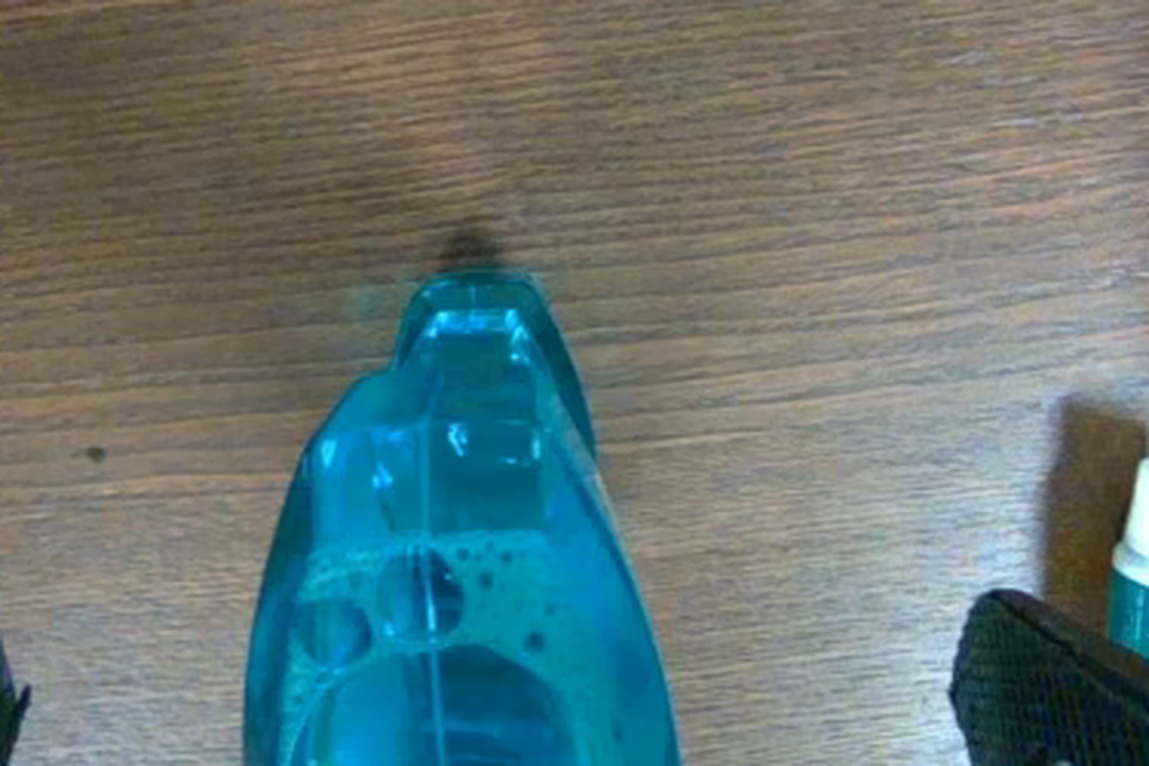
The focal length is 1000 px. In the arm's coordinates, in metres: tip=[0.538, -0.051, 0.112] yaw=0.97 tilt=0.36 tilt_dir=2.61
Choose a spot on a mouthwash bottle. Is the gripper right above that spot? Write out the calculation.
Mouthwash bottle: pixel (455, 724)
Spot straight below the gripper: (486, 650)
Error right in the picture: about -0.001 m
Error up in the picture: about 0.004 m
Picture right, in the arm's axes = (cos(yaw), sin(yaw)) = (cos(0.97), sin(0.97)) = (0.565, 0.825)
Picture up, in the arm's axes = (-sin(yaw), cos(yaw)) = (-0.825, 0.565)
Move = error right * picture right + error up * picture up = -0.001 * (0.565, 0.825) + 0.004 * (-0.825, 0.565) = (-0.004, 0.001) m
New position = tip + move = (0.538, -0.051) + (-0.004, 0.001) = (0.534, -0.050) m
Distance to move = sqrt((-0.004)^2 + 0.001^2) = 0.004 m
Lined up (within 0.02 m)? 0.004 < 0.02, so yes
